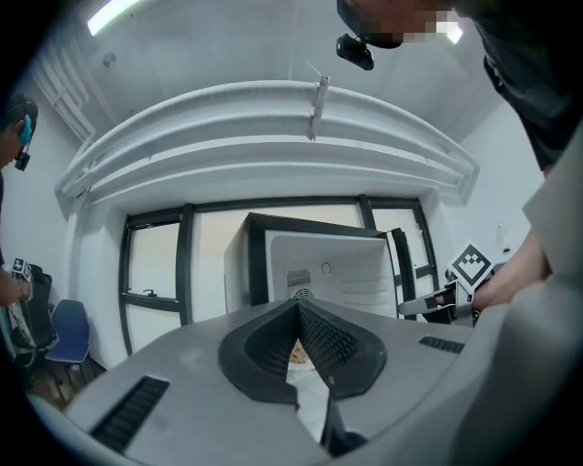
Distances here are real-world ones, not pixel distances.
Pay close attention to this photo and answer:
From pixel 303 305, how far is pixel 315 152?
1.149 m

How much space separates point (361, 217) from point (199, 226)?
5.030 ft

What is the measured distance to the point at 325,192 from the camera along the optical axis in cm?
120.5

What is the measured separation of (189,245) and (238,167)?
2.539ft

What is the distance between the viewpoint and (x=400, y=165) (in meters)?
1.106

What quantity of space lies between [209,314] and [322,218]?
1.267m

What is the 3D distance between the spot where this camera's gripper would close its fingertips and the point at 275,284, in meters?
0.283

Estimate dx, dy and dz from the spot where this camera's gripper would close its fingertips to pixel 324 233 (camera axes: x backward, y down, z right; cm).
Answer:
(-11.5, -5.3, 4.3)

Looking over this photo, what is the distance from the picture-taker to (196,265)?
3.304 feet

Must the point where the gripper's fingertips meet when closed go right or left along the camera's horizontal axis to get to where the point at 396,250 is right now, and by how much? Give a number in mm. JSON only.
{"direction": "right", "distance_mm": 295}

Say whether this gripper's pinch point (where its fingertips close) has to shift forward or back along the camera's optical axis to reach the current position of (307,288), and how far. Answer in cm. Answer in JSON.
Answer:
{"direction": "forward", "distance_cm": 30.7}

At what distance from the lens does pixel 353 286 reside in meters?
0.440

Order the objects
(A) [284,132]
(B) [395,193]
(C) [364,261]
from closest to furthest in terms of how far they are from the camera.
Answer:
(C) [364,261] < (A) [284,132] < (B) [395,193]

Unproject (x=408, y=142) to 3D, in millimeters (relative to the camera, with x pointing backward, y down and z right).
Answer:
(-828, -761, 958)

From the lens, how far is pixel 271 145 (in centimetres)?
89.7

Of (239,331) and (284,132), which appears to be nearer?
(239,331)

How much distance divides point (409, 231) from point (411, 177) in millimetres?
610

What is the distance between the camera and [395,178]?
1082 millimetres

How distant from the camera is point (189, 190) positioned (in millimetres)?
915

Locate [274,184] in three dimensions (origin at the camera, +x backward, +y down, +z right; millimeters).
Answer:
(-1015, -373, -149)

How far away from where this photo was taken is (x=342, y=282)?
1.572ft

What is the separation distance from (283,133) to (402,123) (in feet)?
2.871

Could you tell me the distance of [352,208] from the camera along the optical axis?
132.3 centimetres

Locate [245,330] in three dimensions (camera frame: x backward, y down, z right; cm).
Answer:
(-6.4, 5.4, -2.6)

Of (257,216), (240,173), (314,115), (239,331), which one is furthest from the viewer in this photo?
(240,173)

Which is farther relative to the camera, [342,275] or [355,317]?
[342,275]
